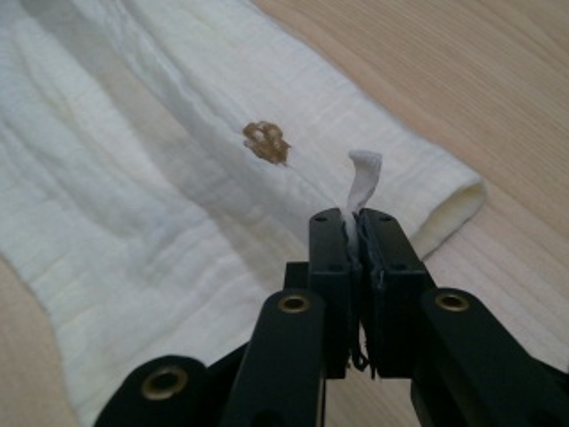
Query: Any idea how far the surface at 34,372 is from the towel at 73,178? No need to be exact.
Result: 8 cm
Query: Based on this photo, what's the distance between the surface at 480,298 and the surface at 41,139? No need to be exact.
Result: 20 cm
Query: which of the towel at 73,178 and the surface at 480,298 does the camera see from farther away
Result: the towel at 73,178
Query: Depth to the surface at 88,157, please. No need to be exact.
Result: 18 cm
